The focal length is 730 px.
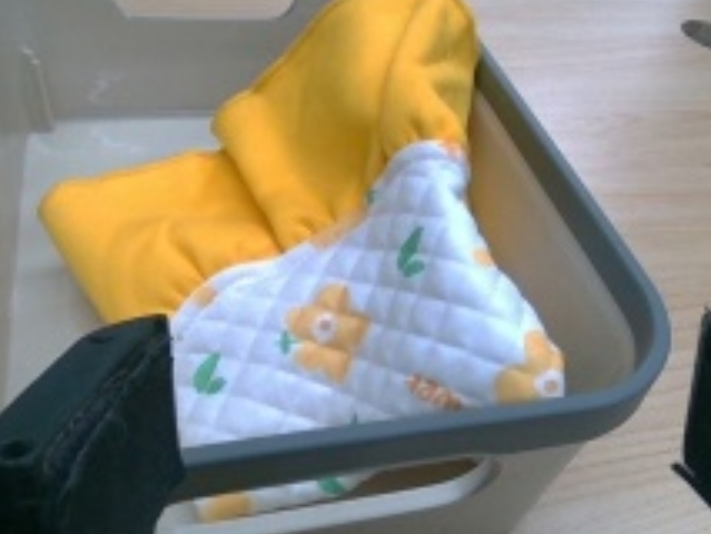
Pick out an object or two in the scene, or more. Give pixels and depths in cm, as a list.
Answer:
- cloth [352, 218]: 24.4 cm

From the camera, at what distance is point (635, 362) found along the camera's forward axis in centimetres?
18.8

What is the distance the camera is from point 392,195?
0.228 metres

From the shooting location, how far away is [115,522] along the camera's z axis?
0.076 meters

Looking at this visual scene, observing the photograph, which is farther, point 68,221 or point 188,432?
point 68,221

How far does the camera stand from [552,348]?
0.654ft

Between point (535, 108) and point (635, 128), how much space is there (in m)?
0.061

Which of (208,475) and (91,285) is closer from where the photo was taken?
(208,475)

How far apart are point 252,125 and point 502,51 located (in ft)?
0.874

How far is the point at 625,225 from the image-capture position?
368 mm

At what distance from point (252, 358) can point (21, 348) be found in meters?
0.091

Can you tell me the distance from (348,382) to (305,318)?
0.084ft

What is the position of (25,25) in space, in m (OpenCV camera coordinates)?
(-0.143, -0.104, 0.320)

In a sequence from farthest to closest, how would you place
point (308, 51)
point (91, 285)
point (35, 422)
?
point (308, 51), point (91, 285), point (35, 422)

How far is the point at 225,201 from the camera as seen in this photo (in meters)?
0.272

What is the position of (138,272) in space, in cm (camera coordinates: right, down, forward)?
(-7.2, 0.2, 24.1)

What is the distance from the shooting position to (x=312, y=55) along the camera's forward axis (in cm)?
26.9

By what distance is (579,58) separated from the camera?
496 millimetres
